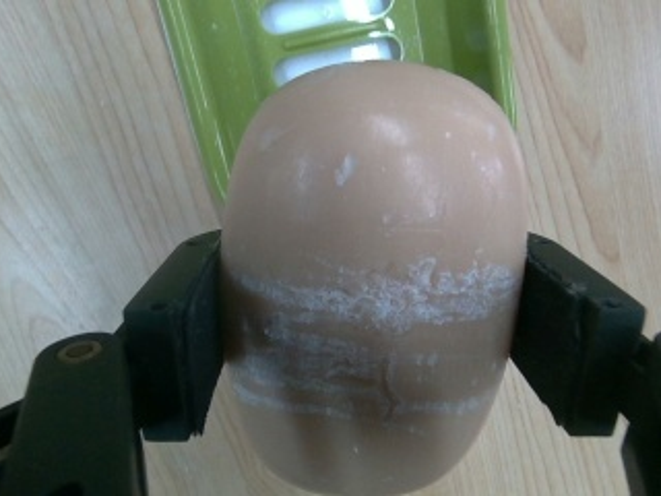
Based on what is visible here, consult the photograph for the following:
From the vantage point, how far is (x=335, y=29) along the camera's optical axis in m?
0.147

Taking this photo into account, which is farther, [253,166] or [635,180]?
[635,180]

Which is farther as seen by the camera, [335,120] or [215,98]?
[215,98]

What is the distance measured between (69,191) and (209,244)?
0.099 metres

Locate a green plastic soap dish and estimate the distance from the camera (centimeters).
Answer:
(211, 71), 14.6 centimeters

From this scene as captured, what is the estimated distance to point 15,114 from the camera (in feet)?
0.494

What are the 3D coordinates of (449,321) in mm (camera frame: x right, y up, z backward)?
(20, -12, -75)

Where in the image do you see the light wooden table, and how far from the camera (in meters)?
(13,207), 0.157 meters

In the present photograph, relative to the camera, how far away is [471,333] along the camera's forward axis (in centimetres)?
7.7

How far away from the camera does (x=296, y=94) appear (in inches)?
2.86

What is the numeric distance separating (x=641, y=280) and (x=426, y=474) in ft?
0.505

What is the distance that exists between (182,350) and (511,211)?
5.7 cm

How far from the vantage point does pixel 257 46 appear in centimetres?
14.6

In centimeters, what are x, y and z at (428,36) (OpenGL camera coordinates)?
(3.2, 6.9, -14.6)

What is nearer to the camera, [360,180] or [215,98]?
[360,180]

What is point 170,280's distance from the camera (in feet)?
0.246

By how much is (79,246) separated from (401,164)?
0.458 feet

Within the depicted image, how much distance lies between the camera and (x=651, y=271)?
18.5 centimetres

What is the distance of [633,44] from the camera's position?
16.3 centimetres
